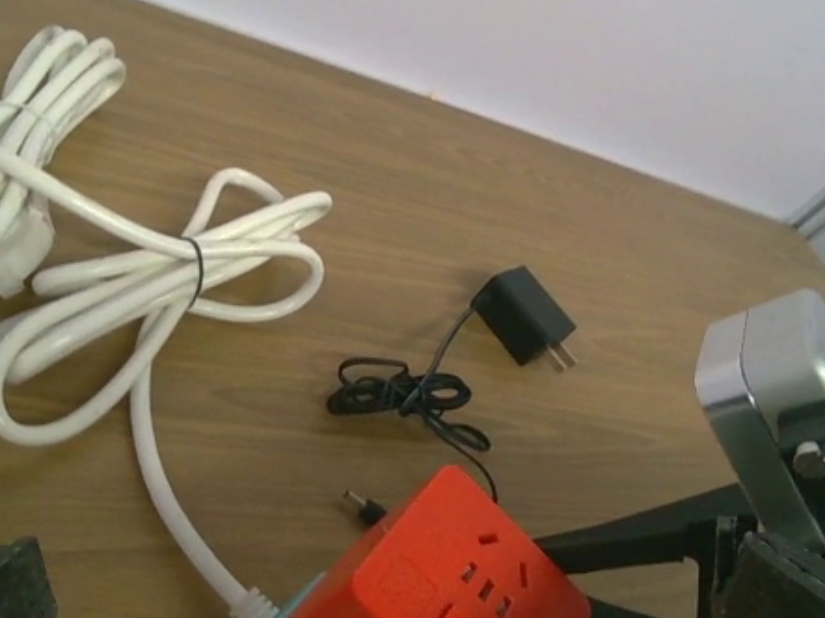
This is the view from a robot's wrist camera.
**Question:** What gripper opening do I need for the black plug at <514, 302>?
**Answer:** approx. 38 millimeters

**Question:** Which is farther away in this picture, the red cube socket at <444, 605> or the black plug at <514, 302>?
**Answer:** the black plug

